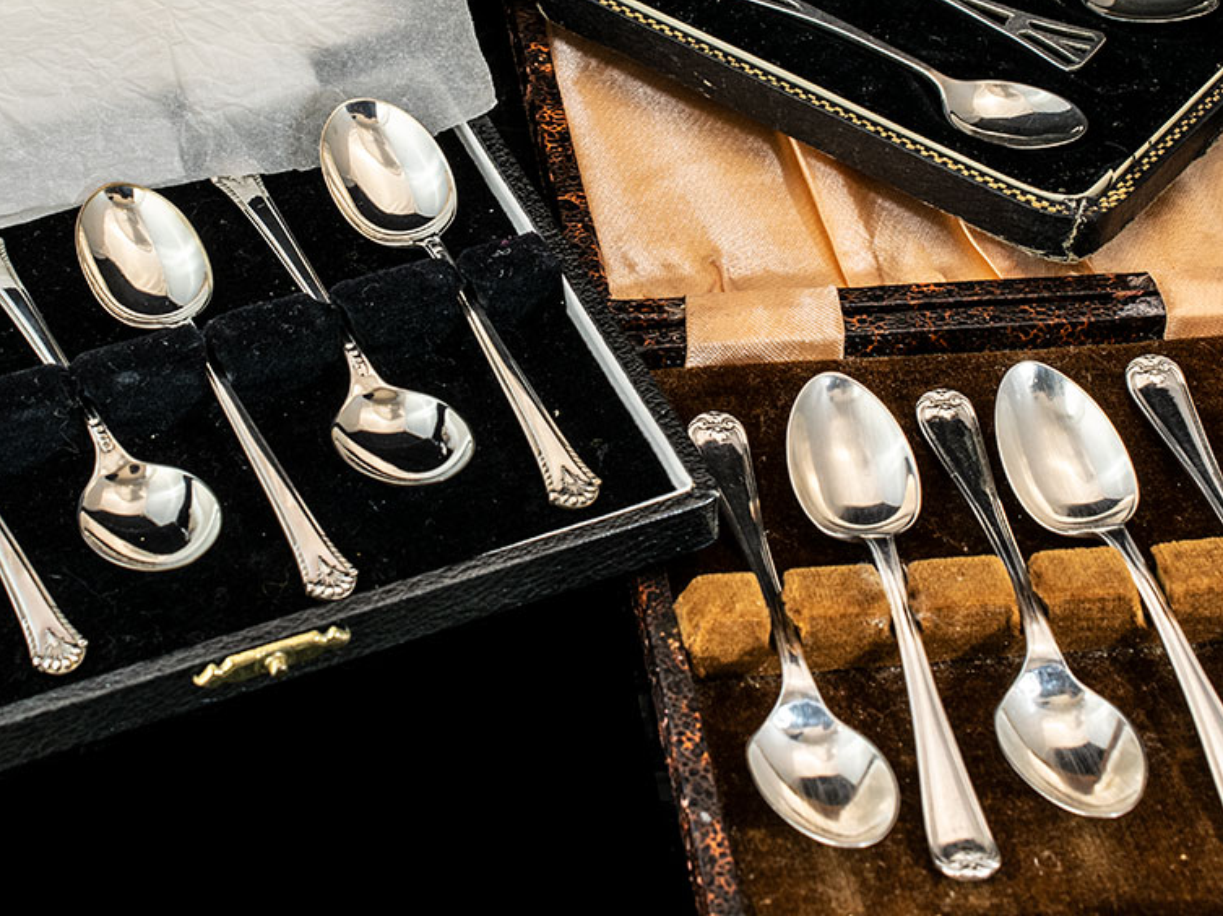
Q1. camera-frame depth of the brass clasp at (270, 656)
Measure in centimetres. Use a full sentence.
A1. The distance from the camera to the brass clasp at (270, 656) is 49 cm.

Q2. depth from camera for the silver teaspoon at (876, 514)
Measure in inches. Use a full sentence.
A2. From the viewpoint of this photo, the silver teaspoon at (876, 514) is 21 in away.

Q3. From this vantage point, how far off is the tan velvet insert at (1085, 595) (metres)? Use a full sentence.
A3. The distance from the camera to the tan velvet insert at (1085, 595) is 0.50 m.

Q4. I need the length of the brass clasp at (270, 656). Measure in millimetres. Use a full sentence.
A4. The physical length of the brass clasp at (270, 656) comes to roughly 28 mm.

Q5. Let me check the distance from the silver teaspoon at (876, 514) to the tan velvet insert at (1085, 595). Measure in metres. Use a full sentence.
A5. A straight line from the silver teaspoon at (876, 514) to the tan velvet insert at (1085, 595) would be 0.04 m long.

